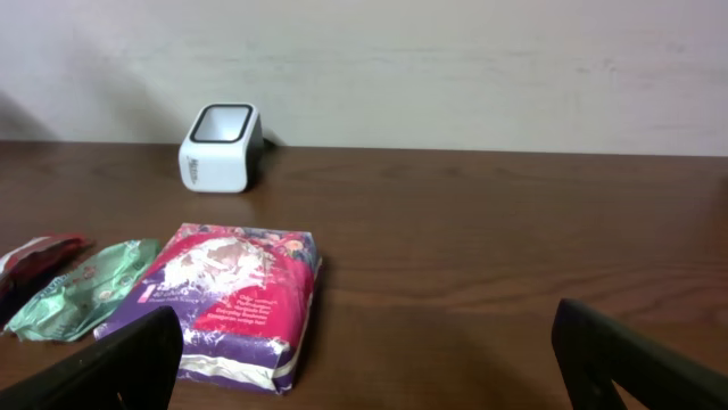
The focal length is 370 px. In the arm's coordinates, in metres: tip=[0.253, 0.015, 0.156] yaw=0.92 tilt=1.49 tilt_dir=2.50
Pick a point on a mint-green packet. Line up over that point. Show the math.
Mint-green packet: pixel (82, 296)
Where the gripper would land: below the image
Offset right in the image ~ -0.225 m
Offset up in the image ~ 0.149 m
Image right, in the arm's axes = (cos(yaw), sin(yaw)) = (cos(0.92), sin(0.92)) = (0.606, 0.796)
Image up, in the arm's axes = (-sin(yaw), cos(yaw)) = (-0.796, 0.606)
Move = offset right * image right + offset up * image up = -0.225 * (0.606, 0.796) + 0.149 * (-0.796, 0.606) = (-0.255, -0.089) m
Target = tip + move = (0.253, 0.015) + (-0.255, -0.089) = (-0.002, -0.074) m
Distance to move = sqrt((-0.255)**2 + (-0.089)**2) = 0.270 m
Lined up to begin with (within 0.02 m)? 0.270 >= 0.02, so no
